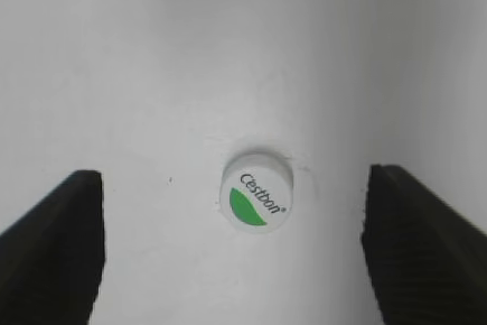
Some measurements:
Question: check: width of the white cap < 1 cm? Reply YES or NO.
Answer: NO

